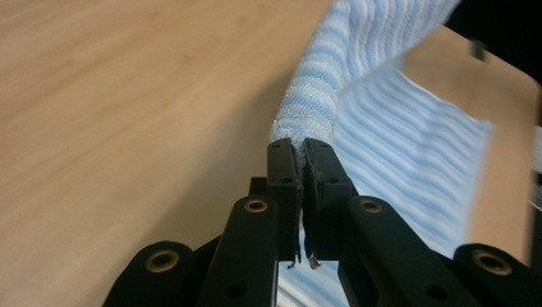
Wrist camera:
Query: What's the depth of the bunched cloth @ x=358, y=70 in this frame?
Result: About 22.3 centimetres.
